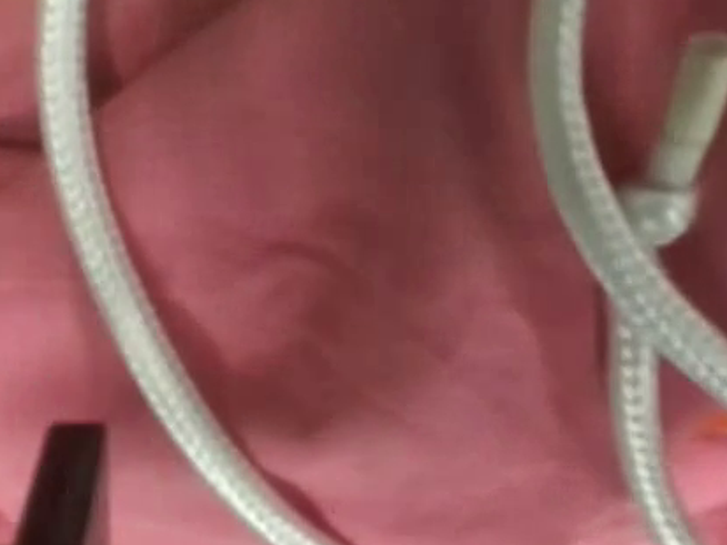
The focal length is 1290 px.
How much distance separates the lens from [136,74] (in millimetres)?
196

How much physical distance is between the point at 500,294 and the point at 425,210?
0.69 inches

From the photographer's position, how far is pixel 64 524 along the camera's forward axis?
127mm

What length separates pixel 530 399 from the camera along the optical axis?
20.7cm

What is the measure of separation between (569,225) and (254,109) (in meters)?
0.049

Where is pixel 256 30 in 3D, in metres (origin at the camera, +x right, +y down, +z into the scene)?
(-0.016, -0.036, 0.190)

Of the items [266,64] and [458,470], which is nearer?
[266,64]

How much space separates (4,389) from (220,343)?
0.040 m

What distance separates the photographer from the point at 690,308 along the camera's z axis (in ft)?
0.609

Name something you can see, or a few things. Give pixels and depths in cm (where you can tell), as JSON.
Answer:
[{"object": "pink cloth", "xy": [351, 176], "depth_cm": 19.6}, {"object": "thin white cord", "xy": [62, 57]}]

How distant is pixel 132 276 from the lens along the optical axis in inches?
7.73

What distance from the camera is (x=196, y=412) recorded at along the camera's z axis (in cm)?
20.2

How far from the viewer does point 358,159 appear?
0.641 ft

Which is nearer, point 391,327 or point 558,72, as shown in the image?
point 558,72

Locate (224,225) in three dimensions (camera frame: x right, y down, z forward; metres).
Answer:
(-0.022, -0.007, 0.199)

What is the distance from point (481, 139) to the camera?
193 mm

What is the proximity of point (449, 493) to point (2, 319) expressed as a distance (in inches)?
3.12

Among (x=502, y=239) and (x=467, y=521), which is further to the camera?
(x=467, y=521)
